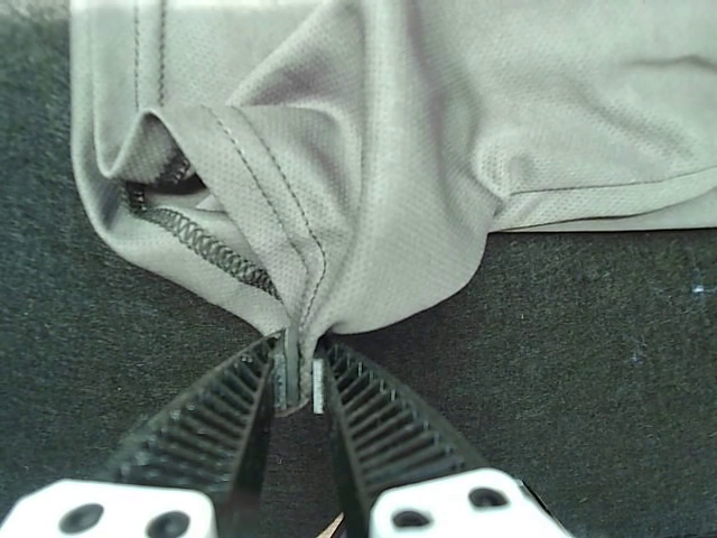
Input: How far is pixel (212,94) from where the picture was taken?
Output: Approx. 0.155 meters.
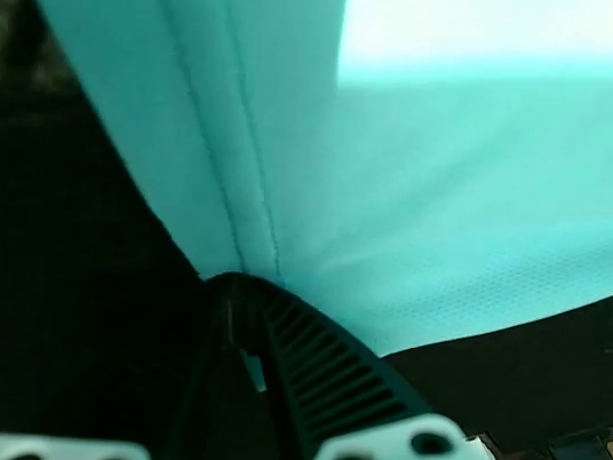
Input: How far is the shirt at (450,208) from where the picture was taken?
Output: Approx. 0.139 meters.
